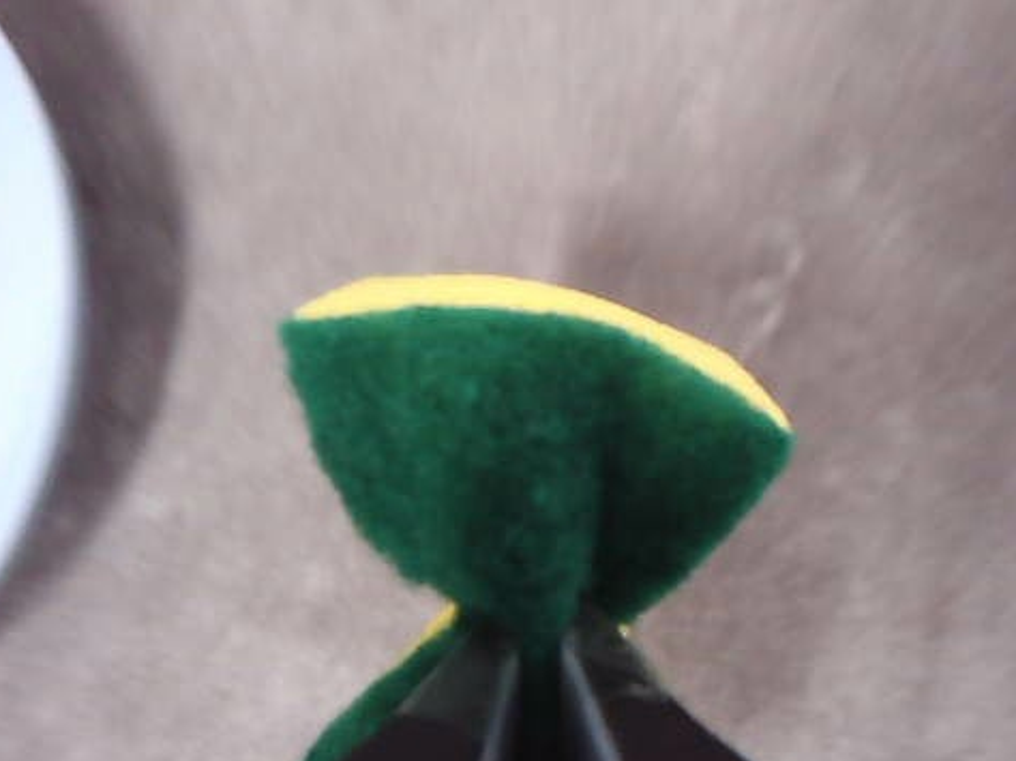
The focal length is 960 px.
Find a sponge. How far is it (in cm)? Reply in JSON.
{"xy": [534, 444], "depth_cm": 13.3}
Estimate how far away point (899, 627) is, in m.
0.19
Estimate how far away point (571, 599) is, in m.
0.13
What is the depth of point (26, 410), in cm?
20.4
